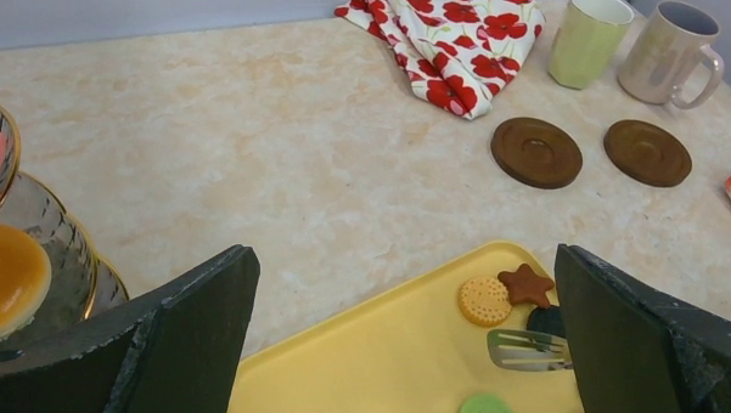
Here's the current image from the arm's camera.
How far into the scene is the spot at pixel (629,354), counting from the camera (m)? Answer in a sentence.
The spot at pixel (629,354) appears at a camera distance of 0.099 m.
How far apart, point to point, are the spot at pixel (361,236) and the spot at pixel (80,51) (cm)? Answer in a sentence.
Between the spot at pixel (361,236) and the spot at pixel (80,51), the distance is 41.7 cm.
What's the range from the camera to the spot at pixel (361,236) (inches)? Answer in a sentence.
The spot at pixel (361,236) has a depth from the camera of 20.1 in.
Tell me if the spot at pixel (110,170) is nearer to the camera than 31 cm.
Nope.
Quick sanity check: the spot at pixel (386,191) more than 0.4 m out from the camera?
Yep.
